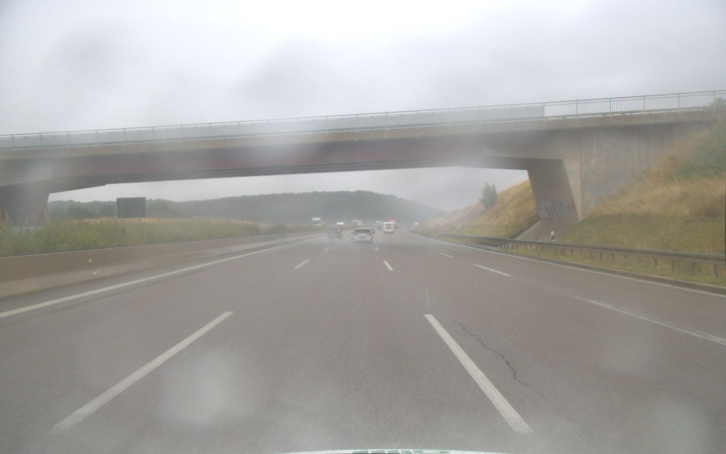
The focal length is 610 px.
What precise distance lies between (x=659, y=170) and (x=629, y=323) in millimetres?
33236

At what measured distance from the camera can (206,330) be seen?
8975 mm

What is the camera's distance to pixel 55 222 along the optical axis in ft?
54.5

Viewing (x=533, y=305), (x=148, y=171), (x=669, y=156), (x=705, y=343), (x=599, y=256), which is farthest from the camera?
(x=148, y=171)

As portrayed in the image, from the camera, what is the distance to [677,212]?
30.8 m

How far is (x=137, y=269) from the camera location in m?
19.3

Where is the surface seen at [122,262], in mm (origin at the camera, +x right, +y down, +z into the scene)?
(-7557, 1143, 18706)

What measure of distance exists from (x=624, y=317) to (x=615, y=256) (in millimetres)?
17842

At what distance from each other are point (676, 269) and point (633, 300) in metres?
10.2

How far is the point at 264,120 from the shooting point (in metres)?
45.8

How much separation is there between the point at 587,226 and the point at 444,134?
38.4ft

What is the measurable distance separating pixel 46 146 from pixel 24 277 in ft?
129

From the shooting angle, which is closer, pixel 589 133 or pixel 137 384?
pixel 137 384

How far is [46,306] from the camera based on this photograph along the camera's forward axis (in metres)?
11.5

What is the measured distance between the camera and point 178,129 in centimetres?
4656

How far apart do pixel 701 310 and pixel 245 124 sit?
3875 centimetres

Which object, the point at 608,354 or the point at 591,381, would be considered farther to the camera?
the point at 608,354

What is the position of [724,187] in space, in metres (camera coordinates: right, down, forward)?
(16.70, -1.59, 28.71)

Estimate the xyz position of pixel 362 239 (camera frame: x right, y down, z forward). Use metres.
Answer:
(-0.56, 1.24, 49.09)

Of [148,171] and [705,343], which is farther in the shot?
[148,171]

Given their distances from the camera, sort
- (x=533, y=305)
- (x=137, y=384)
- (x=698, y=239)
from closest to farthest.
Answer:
(x=137, y=384) < (x=533, y=305) < (x=698, y=239)

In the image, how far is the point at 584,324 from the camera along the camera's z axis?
989 cm

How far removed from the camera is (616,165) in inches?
1721
